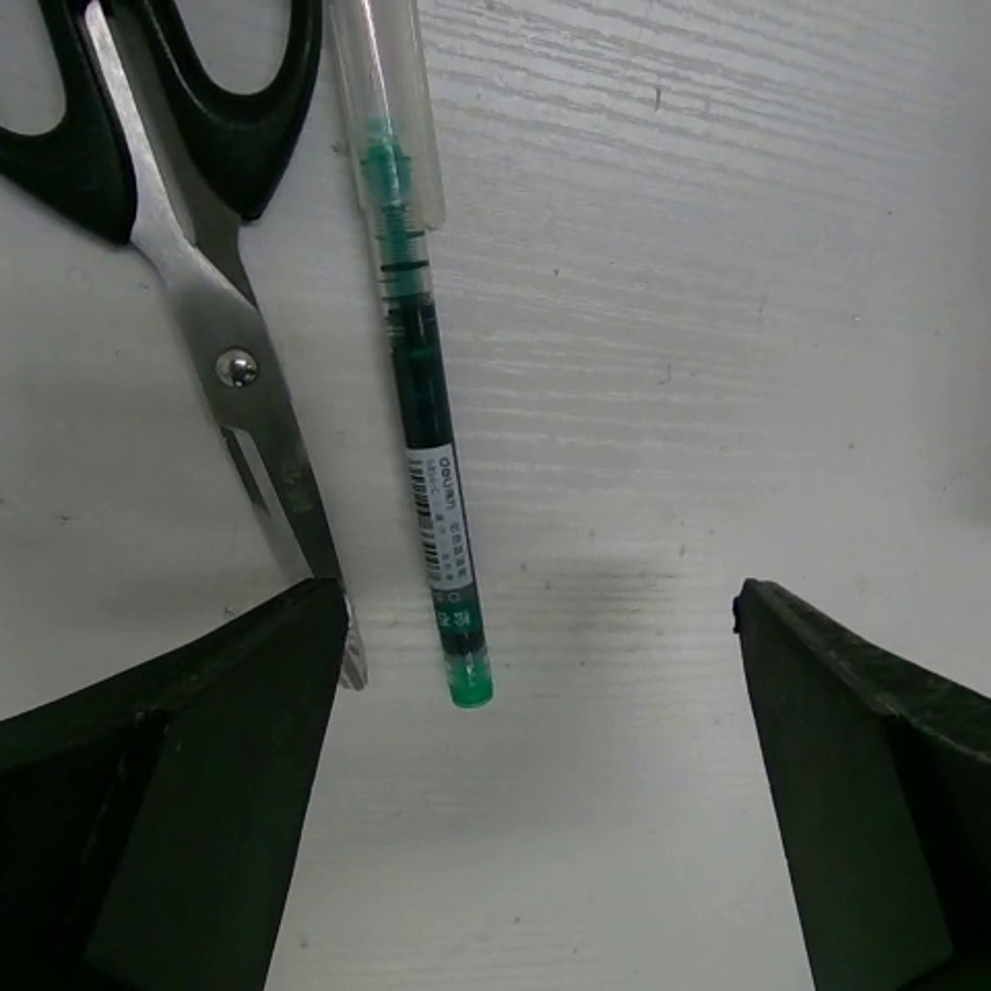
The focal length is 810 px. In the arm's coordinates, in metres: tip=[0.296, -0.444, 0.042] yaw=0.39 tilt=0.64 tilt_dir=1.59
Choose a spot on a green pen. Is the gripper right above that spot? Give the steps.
Green pen: pixel (411, 393)
Where the gripper would land: (513, 551)
Error right in the image: about -0.020 m
Error up in the image: about 0.036 m
Image right, in the arm's axes = (cos(yaw), sin(yaw)) = (cos(0.39), sin(0.39)) = (0.925, 0.380)
Image up, in the arm's axes = (-sin(yaw), cos(yaw)) = (-0.380, 0.925)
Move = error right * image right + error up * image up = -0.020 * (0.925, 0.380) + 0.036 * (-0.380, 0.925) = (-0.032, 0.026) m
Target = tip + move = (0.296, -0.444) + (-0.032, 0.026) = (0.264, -0.418) m
Length of the move = sqrt((-0.032)^2 + 0.026^2) = 0.041 m
Lined up (within 0.02 m)? 0.041 >= 0.02, so no
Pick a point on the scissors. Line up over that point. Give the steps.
Scissors: pixel (236, 372)
Where the gripper would land: (513, 551)
Error right in the image: about -0.050 m
Error up in the image: about 0.041 m
Image right, in the arm's axes = (cos(yaw), sin(yaw)) = (cos(0.39), sin(0.39)) = (0.925, 0.380)
Image up, in the arm's axes = (-sin(yaw), cos(yaw)) = (-0.380, 0.925)
Move = error right * image right + error up * image up = -0.050 * (0.925, 0.380) + 0.041 * (-0.380, 0.925) = (-0.062, 0.019) m
Target = tip + move = (0.296, -0.444) + (-0.062, 0.019) = (0.234, -0.425) m
Length of the move = sqrt((-0.062)^2 + 0.019^2) = 0.065 m
Lined up before moving (within 0.02 m)? 0.065 >= 0.02, so no
